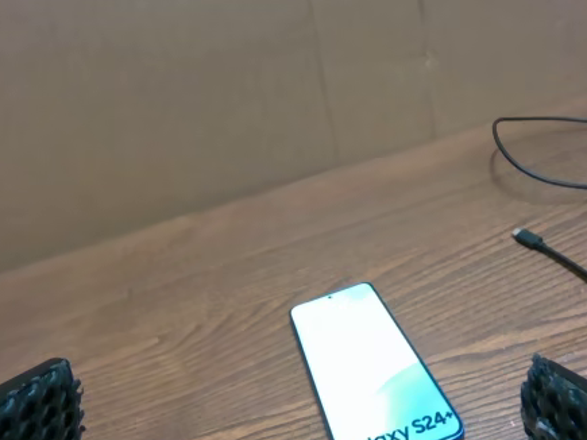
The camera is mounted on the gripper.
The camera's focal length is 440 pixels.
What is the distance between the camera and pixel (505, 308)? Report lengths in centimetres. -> From the lens, pixel (505, 308) is about 32.9 cm away.
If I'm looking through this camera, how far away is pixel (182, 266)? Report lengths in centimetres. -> The z-distance from the camera to pixel (182, 266) is 50.0 cm.
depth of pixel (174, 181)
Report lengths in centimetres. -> From where the picture was taken, pixel (174, 181) is about 61.9 cm away.
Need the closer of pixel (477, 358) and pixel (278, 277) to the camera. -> For pixel (477, 358) versus pixel (278, 277), closer to the camera is pixel (477, 358).
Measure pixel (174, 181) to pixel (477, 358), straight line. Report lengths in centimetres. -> The straight-line distance between pixel (174, 181) and pixel (477, 358) is 46.1 cm.
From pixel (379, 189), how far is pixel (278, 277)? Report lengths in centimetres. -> Measured point to point, pixel (379, 189) and pixel (278, 277) are 19.1 cm apart.
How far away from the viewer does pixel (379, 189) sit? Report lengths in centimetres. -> In camera coordinates, pixel (379, 189) has a depth of 54.8 cm.
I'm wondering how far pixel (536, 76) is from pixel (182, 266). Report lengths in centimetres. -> The vector from pixel (182, 266) to pixel (536, 76) has a length of 56.4 cm.
